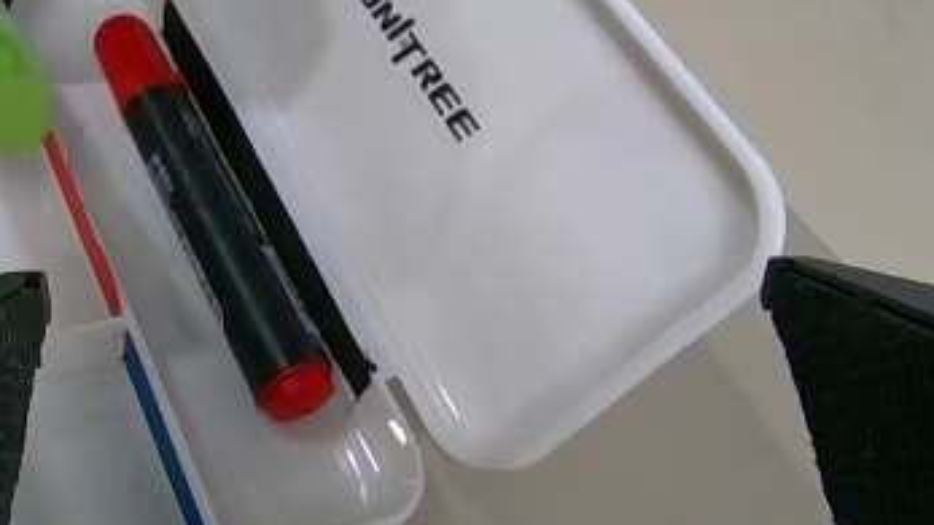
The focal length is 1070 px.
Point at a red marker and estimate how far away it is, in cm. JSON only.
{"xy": [278, 354], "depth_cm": 22.8}
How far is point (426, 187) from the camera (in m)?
0.247
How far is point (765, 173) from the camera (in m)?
0.192
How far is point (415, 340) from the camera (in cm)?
24.7
